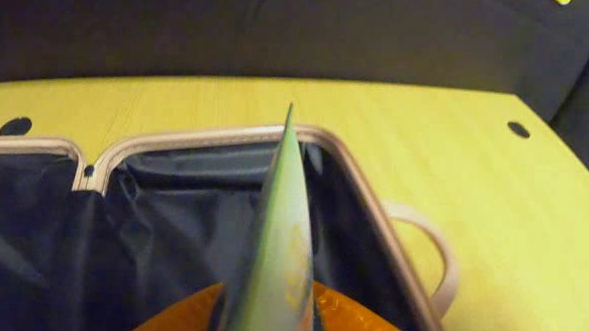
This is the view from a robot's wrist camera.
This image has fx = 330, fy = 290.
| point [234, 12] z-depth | 344 mm |
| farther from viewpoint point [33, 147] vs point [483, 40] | Point [483, 40] |
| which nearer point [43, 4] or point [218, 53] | Point [43, 4] |
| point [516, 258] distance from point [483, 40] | 393 mm |
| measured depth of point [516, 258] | 310 mm |
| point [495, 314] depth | 251 mm |
